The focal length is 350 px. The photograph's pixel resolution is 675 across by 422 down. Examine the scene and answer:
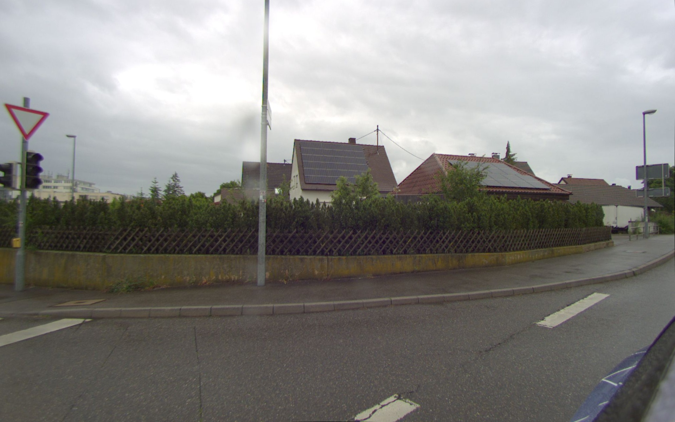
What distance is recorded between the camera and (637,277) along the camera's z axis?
8.11 metres

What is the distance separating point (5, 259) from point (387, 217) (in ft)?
31.7

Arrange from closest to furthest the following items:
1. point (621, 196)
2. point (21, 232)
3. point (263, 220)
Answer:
point (263, 220), point (21, 232), point (621, 196)

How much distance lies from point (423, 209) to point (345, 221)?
2.17 m

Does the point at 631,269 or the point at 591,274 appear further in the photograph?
the point at 631,269

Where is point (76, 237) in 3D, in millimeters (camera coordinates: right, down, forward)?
(-6030, 685, 8199)

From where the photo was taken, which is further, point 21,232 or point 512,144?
point 512,144

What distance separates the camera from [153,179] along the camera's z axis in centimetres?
3919

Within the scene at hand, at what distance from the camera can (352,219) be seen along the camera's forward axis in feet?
26.4

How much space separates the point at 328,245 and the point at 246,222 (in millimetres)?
1992

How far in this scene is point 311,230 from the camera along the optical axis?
785 centimetres

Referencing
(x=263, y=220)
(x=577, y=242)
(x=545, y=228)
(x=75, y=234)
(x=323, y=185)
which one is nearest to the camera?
(x=263, y=220)

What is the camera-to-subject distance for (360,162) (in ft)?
110

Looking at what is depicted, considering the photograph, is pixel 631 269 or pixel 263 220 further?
pixel 631 269

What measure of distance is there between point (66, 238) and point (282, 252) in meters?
5.47

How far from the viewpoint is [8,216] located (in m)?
9.06

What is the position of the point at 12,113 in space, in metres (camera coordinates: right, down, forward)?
(-7.15, -2.02, 7.79)

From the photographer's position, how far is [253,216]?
834 cm

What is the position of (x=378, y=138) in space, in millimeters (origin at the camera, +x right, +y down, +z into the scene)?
(4576, -6672, 35390)

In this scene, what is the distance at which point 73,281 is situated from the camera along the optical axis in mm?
8011

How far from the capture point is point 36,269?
27.7ft

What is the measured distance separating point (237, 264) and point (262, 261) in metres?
0.81

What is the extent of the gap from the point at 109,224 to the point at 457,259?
8.50 metres
